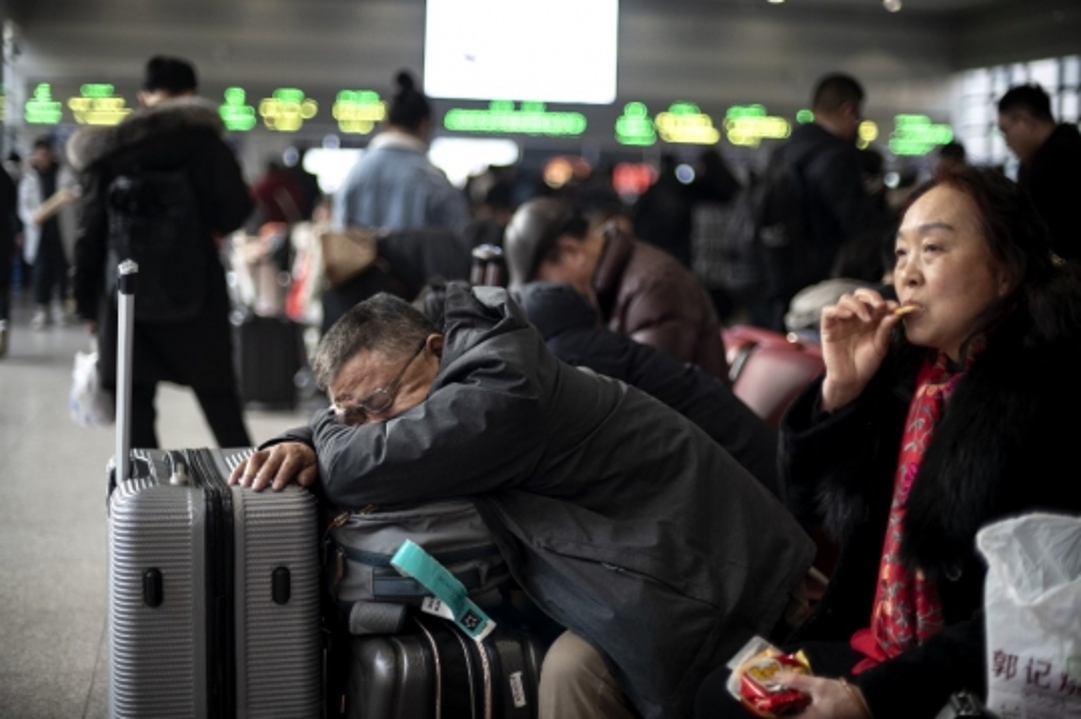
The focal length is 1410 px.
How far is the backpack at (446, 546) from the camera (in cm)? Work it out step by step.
Opposite edges: (327, 585), (507, 567)
Physical span ~ 33.1 cm
Span in the image = sqrt((507 - 327)**2 + (585 - 567)**2) = 181 px
Distance = focal length * physical span / span in the image = 1410 * 33.1 / 181 = 257.9 cm
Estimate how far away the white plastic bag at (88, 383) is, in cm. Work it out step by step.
Opposite edges: (93, 349), (93, 426)
Physical span ~ 26.9 cm
Span in the image = 426 - 349 = 77 px
Distance = focal length * physical span / span in the image = 1410 * 26.9 / 77 = 492.6 cm
